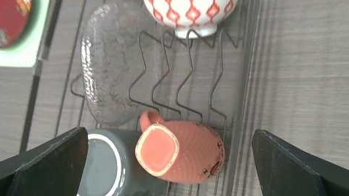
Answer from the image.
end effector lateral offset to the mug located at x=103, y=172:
3 inches left
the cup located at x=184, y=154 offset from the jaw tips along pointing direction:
2 inches
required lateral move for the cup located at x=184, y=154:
Right
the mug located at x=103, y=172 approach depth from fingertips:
2 inches
